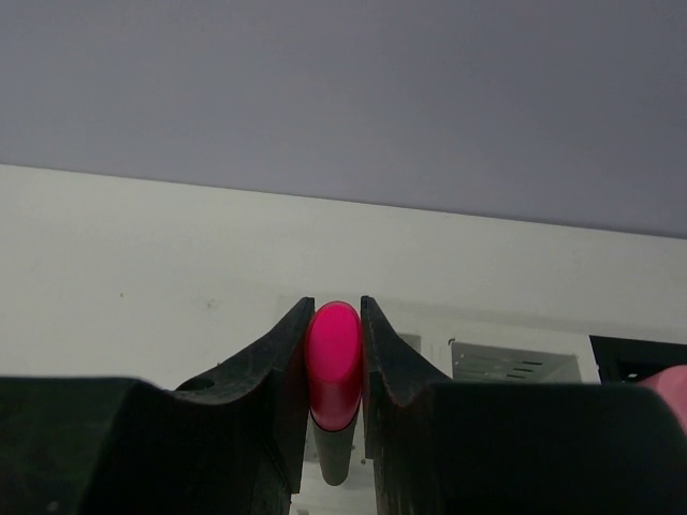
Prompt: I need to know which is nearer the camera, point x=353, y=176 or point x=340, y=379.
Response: Point x=340, y=379

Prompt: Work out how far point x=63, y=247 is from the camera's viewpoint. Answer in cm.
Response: About 41 cm

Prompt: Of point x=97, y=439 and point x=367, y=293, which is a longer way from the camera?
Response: Point x=367, y=293

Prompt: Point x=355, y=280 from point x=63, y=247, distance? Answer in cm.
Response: About 29 cm

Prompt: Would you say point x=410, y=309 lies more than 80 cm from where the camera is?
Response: No

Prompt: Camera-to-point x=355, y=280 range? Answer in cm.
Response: About 42 cm

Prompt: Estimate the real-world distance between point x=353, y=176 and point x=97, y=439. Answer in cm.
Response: About 43 cm

